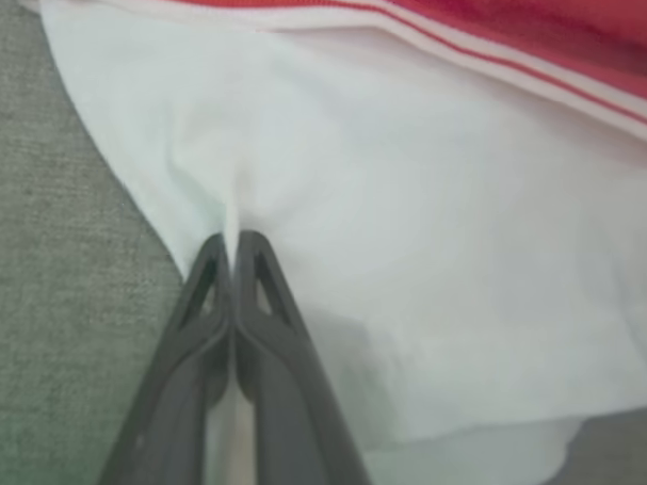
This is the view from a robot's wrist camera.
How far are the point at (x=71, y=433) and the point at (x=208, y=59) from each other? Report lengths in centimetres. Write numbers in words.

nine centimetres

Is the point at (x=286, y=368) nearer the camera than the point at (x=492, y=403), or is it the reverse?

the point at (x=286, y=368)

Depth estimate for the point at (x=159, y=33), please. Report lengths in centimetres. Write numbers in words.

twelve centimetres

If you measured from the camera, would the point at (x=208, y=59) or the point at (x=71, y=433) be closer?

the point at (x=71, y=433)

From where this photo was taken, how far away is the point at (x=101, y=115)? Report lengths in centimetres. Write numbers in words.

eleven centimetres

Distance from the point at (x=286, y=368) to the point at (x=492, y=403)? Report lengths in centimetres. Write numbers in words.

six centimetres

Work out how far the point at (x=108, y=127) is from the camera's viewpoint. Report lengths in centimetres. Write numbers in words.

eleven centimetres

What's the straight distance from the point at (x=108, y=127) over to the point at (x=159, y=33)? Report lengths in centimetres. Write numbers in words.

three centimetres

